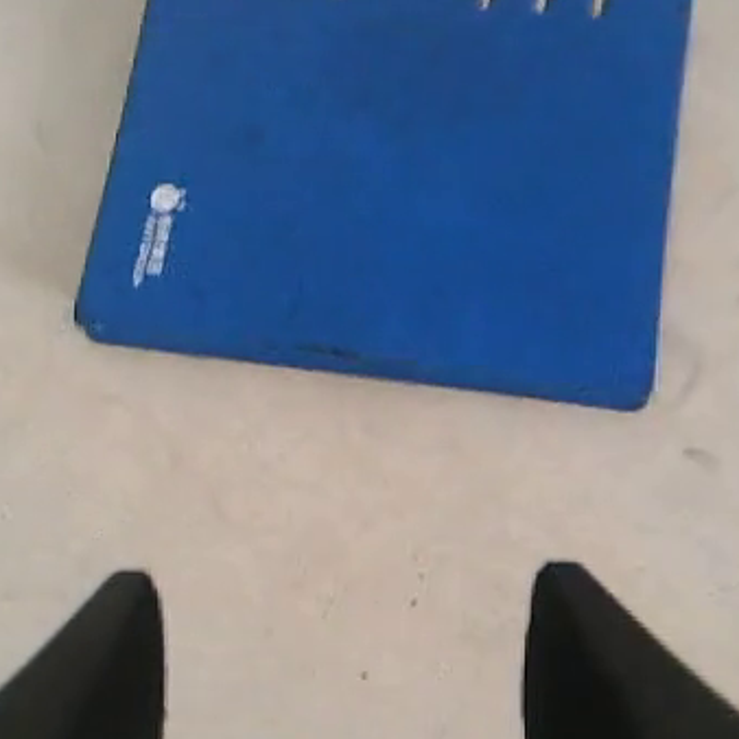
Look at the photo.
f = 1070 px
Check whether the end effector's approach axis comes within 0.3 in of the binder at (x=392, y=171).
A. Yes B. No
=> B. No
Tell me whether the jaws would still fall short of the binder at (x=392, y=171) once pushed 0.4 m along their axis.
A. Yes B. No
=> B. No
